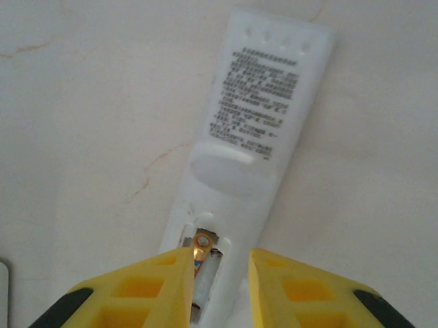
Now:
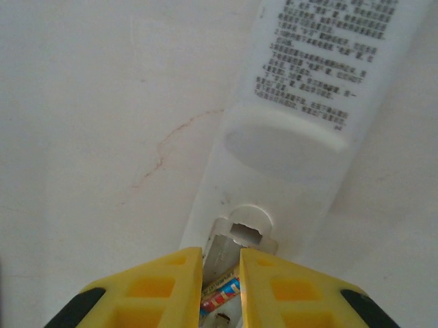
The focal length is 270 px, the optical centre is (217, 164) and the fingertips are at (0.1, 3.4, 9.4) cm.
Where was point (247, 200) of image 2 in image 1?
[206, 210]
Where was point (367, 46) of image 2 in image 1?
[282, 104]
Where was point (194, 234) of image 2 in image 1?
[170, 237]
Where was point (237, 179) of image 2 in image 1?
[199, 195]
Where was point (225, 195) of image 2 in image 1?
[191, 206]
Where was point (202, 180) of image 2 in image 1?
[176, 196]
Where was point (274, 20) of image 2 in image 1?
[220, 85]
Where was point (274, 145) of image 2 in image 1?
[223, 170]
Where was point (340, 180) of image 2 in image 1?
[272, 195]
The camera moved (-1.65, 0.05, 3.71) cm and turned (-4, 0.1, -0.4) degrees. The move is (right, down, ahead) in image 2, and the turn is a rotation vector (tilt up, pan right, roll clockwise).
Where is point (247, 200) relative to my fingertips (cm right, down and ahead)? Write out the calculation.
In image 1: (206, 210)
Lens distortion: small
Corrected for the turn = (206, 210) rotated by (4, -0.1, 0.4) degrees = (205, 191)
Parallax in x = 205 − 247 = -42 px
Pixels from centre = 205 − 217 = -12 px
Depth = (focal length × move right − pixels from centre × move ahead) ÷ parallax = (270 × (-1.65) − (-12) × 3.71) ÷ (-42) = (-445.5 − (-44.52)) ÷ (-42) = -400.98 ÷ (-42) = 9.5 cm
Right of the camera = (x − centre x) × depth ÷ focal length = (247 − 217) × 9.5 ÷ 270 = 1.1 cm
Down from the camera = (y − centre y) × depth ÷ focal length = (200 − 164) × 9.5 ÷ 270 = 1.3 cm
From the fingertips = (right, down, depth) − fingertips = (1.1, 1.3, 9.5) − (0.1, 3.4, 9.4) = (1.0, -2.1, 0.1) cm
Would closing now pinch that exact spot? maybe
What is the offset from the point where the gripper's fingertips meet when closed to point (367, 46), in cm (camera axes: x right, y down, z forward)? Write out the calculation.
In image 1: (282, 104)
Lens distortion: small
Corrected for the turn = (282, 104) rotated by (4, -0.1, 0.4) degrees = (283, 84)
Parallax in x = 283 − 367 = -84 px
Pixels from centre = 283 − 217 = 66 px
Depth = (focal length × move right − pixels from centre × move ahead) ÷ parallax = (270 × (-1.65) − 66 × 3.71) ÷ (-84) = (-445.5 − 244.86) ÷ (-84) = -690.36 ÷ (-84) = 8.2 cm
Right of the camera = (x − centre x) × depth ÷ focal length = (367 − 217) × 8.2 ÷ 270 = 4.6 cm
Down from the camera = (y − centre y) × depth ÷ focal length = (46 − 164) × 8.2 ÷ 270 = -3.6 cm
From the fingertips = (right, down, depth) − fingertips = (4.6, -3.6, 8.2) − (0.1, 3.4, 9.4) = (4.5, -7.0, -1.2) cm
Would closing now pinch that exact spot? no
